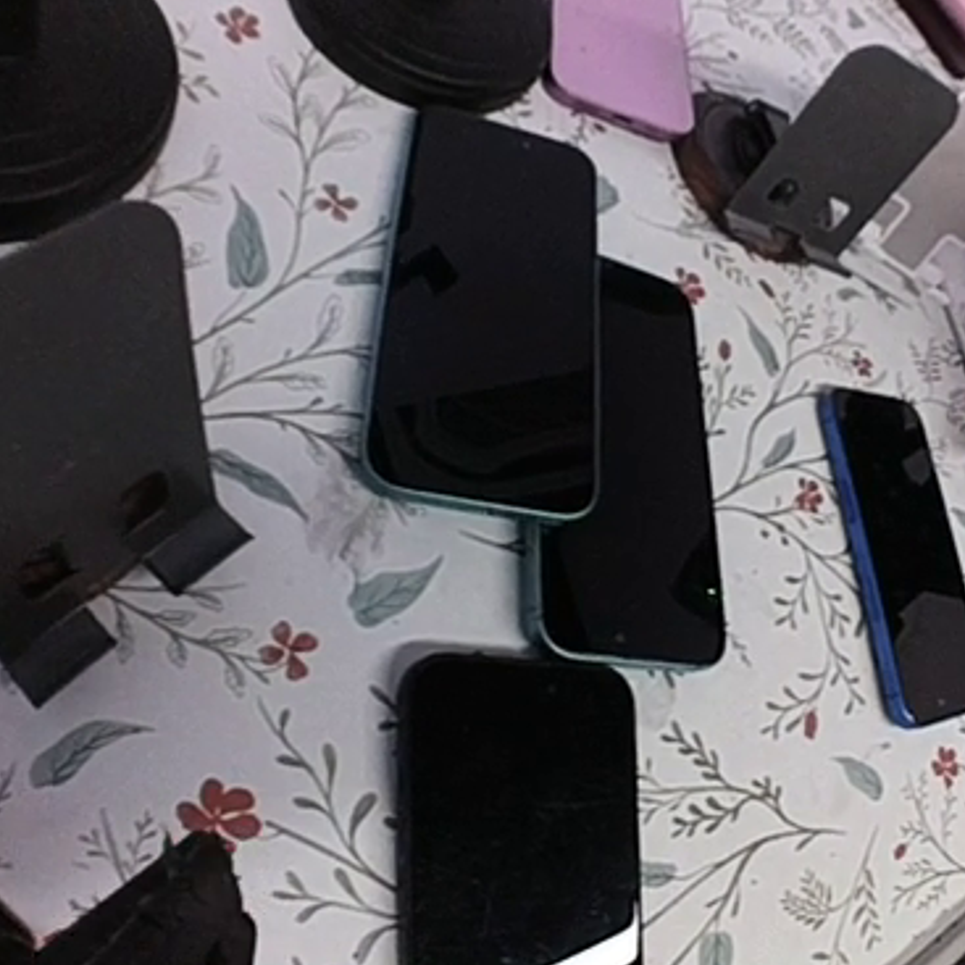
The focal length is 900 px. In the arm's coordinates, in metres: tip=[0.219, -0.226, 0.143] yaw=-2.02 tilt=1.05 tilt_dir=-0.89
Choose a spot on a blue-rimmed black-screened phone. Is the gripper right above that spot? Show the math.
Blue-rimmed black-screened phone: pixel (482, 374)
Spot straight below the gripper: (284, 852)
Gap right in the picture ~ 0.039 m
Gap up in the picture ~ 0.139 m
Picture right, in the arm's axes = (cos(yaw), sin(yaw)) = (cos(-2.02), sin(-2.02)) = (-0.434, -0.901)
Picture up, in the arm's axes = (-sin(yaw), cos(yaw)) = (0.901, -0.434)
Move = gap right * picture right + gap up * picture up = 0.039 * (-0.434, -0.901) + 0.139 * (0.901, -0.434) = (0.108, -0.095) m
Target = tip + move = (0.219, -0.226) + (0.108, -0.095) = (0.327, -0.321) m
Length of the move = sqrt(0.108**2 + (-0.095)**2) = 0.144 m
Lined up (within 0.02 m)? 0.144 >= 0.02, so no
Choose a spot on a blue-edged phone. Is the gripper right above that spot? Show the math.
Blue-edged phone: pixel (916, 598)
Spot straight below the gripper: (284, 852)
Gap right in the picture ~ 0.245 m
Gap up in the picture ~ 0.104 m
Picture right, in the arm's axes = (cos(yaw), sin(yaw)) = (cos(-2.02), sin(-2.02)) = (-0.434, -0.901)
Picture up, in the arm's axes = (-sin(yaw), cos(yaw)) = (0.901, -0.434)
Move = gap right * picture right + gap up * picture up = 0.245 * (-0.434, -0.901) + 0.104 * (0.901, -0.434) = (-0.013, -0.266) m
Target = tip + move = (0.219, -0.226) + (-0.013, -0.266) = (0.206, -0.492) m
Length of the move = sqrt((-0.013)**2 + (-0.266)**2) = 0.266 m
Lined up (within 0.02 m)? 0.266 >= 0.02, so no
